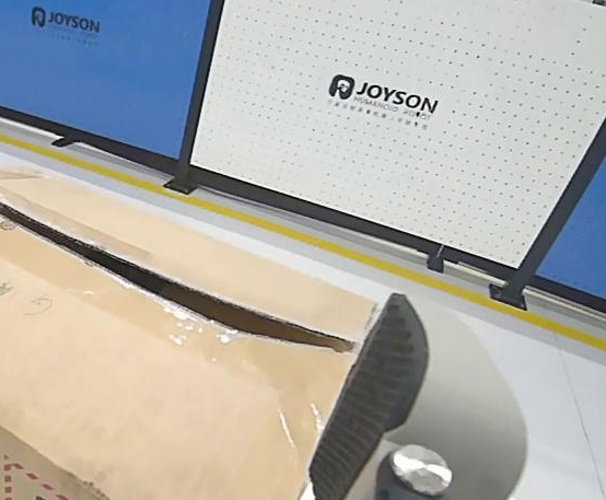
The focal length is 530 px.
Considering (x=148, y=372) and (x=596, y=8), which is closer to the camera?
(x=148, y=372)

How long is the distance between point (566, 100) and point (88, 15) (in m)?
1.963

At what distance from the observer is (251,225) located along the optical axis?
2.293 meters

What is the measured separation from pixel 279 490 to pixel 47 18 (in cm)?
274.7

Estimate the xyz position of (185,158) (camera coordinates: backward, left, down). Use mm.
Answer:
(-2522, 559, -418)

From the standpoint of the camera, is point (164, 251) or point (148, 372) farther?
point (164, 251)

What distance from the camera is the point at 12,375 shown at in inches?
8.35

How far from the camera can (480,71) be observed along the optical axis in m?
2.233

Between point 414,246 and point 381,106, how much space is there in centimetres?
62.1

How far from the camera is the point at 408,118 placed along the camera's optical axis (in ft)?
7.674

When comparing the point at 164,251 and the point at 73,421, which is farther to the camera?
the point at 164,251

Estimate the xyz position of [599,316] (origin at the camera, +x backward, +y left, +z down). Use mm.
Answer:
(-2529, -1152, 283)

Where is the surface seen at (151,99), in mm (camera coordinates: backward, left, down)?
(-2447, 703, -696)

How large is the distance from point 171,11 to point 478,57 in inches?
48.22

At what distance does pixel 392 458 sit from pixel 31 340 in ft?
0.661

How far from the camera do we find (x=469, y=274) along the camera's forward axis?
252.8cm

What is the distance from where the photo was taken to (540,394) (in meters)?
1.875

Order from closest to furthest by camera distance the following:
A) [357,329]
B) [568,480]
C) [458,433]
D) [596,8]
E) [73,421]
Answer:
[458,433] → [73,421] → [357,329] → [568,480] → [596,8]

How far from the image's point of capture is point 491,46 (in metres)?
2.197

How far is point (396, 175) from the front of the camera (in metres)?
2.430

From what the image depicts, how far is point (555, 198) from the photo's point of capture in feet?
7.695

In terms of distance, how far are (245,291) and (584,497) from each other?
5.005 ft

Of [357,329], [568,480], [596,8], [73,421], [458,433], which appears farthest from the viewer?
[596,8]
